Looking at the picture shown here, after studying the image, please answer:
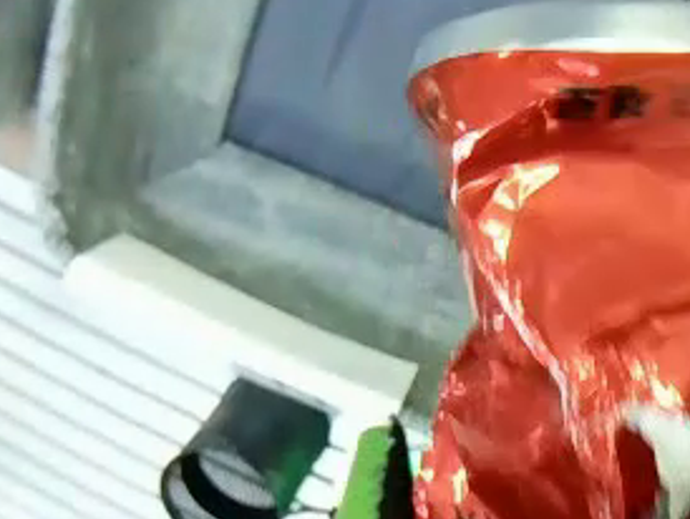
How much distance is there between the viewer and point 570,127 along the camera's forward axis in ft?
0.45

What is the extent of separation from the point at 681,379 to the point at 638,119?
0.04 metres

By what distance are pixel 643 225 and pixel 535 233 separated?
0.054 ft

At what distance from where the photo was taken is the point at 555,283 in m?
0.13

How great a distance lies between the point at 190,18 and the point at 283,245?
10.1 cm

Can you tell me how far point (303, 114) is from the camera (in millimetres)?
386

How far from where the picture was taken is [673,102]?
13.6cm

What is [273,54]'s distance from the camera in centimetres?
37.9

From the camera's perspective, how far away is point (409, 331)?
1.230 feet

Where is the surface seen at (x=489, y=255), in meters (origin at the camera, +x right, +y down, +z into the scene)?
(0.022, -0.001, 0.138)

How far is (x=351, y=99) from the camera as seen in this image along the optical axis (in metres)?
0.38

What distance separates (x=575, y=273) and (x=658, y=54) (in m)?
0.04

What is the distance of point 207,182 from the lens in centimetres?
39.1

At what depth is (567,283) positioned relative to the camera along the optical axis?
0.432ft

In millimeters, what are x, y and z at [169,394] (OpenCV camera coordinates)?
(-92, 69, 467)

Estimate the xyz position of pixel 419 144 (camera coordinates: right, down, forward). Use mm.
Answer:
(30, -47, 373)

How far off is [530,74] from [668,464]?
6.4 cm

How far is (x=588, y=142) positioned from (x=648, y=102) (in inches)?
0.46
